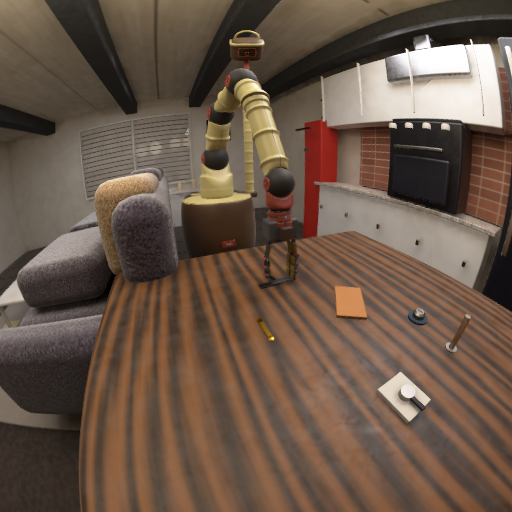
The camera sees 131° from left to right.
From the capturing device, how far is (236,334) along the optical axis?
477mm

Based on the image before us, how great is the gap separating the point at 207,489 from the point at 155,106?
212.05 inches

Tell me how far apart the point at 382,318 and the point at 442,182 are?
1.48 m

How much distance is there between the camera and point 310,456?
0.22 m

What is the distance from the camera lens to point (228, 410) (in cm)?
30.4

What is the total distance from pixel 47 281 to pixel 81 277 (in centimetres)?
19.5

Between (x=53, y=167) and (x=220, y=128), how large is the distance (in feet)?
16.84

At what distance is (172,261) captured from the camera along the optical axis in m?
0.74

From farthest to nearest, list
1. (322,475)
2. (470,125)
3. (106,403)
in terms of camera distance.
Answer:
(470,125) → (106,403) → (322,475)

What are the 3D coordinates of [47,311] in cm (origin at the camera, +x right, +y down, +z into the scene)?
(-104.9, 27.9, 75.3)

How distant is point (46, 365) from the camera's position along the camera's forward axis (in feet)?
1.52

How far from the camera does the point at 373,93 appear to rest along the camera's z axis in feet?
5.49

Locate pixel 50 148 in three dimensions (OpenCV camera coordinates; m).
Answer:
(-4.511, -2.360, 3.014)

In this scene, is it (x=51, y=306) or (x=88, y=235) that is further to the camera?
(x=88, y=235)

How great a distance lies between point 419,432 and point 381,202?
214.9cm

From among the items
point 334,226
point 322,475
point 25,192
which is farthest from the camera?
point 25,192

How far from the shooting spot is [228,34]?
4.485 feet

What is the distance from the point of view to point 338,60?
1.82 m

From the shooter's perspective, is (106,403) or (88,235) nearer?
(106,403)

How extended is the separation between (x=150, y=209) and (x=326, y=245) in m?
0.72

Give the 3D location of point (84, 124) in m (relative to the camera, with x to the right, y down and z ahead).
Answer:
(-3.664, -2.809, 3.194)

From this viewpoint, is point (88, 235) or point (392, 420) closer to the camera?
point (392, 420)

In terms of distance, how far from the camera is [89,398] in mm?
280
